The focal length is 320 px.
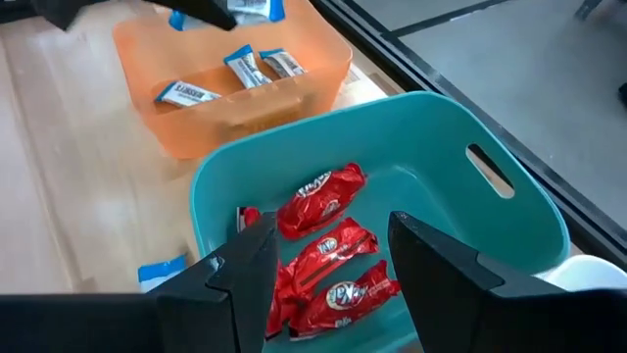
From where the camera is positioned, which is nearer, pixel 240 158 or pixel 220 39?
pixel 240 158

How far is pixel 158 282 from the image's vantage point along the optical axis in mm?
219

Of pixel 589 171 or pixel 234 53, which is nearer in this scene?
pixel 234 53

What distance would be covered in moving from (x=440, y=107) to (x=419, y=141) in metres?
0.036

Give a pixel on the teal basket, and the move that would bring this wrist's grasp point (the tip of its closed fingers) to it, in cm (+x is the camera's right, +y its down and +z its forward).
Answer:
(509, 230), offset (12.5, 1.9, 10.8)

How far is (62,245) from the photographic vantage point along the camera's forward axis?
0.235 metres

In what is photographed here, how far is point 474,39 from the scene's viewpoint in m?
1.952

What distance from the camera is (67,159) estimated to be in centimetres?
27.5

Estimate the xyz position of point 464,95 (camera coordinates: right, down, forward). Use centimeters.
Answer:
(80.1, -41.8, 167.2)

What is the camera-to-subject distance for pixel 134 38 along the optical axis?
287mm

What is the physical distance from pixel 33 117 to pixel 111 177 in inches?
4.35

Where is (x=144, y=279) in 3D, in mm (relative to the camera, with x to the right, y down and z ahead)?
(-116, 72, 220)

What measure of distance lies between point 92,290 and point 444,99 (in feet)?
0.941

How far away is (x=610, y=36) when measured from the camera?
206.8cm

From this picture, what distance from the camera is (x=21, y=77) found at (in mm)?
322

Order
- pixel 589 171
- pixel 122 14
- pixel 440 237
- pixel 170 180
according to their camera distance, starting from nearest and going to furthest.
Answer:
pixel 440 237 → pixel 170 180 → pixel 122 14 → pixel 589 171

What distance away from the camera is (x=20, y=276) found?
221 millimetres

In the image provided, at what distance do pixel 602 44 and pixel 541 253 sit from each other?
8.681 feet
